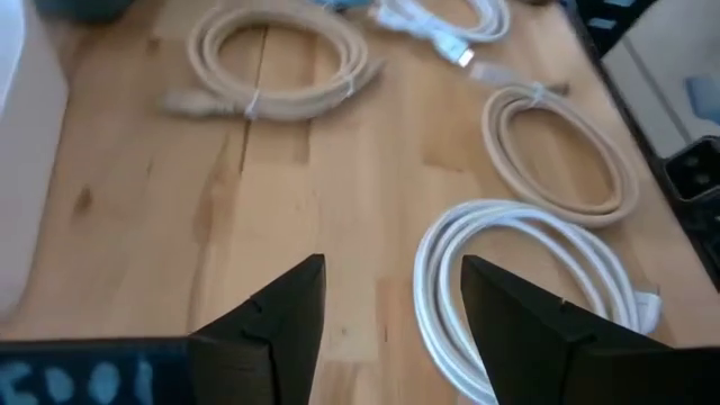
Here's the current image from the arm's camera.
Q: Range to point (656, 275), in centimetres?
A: 27.5 centimetres.
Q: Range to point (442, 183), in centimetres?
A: 27.6 centimetres.
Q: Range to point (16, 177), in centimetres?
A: 19.0 centimetres.
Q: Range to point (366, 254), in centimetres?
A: 23.2 centimetres.
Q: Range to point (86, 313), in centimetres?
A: 18.1 centimetres.
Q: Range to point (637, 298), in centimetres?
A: 24.8 centimetres.
